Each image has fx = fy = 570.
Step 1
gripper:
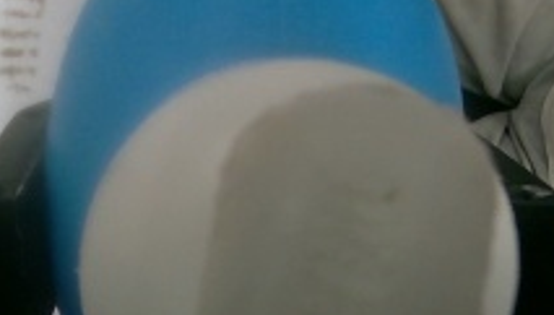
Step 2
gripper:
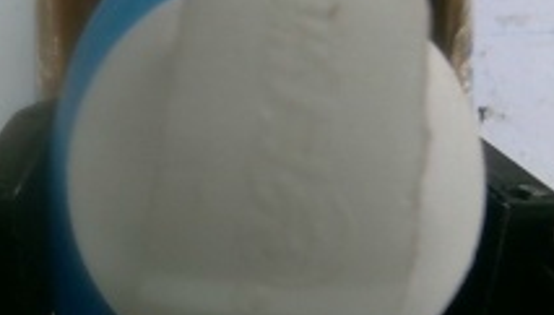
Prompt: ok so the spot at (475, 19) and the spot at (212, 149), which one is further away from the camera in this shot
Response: spot at (475, 19)

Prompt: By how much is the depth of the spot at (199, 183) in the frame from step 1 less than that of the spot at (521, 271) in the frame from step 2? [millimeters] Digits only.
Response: 27

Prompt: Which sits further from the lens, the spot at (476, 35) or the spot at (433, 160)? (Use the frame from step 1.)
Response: spot at (476, 35)

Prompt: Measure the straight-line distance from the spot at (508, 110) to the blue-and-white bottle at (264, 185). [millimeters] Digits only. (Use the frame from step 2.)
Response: 272

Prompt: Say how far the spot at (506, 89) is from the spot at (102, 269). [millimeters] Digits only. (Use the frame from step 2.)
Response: 280

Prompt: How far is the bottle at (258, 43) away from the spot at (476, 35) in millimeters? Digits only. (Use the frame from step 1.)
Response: 467

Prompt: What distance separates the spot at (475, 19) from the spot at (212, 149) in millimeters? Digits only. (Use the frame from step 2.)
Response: 278

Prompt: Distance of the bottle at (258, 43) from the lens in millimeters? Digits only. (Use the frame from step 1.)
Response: 73

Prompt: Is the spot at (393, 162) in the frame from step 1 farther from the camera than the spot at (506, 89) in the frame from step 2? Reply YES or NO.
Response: NO

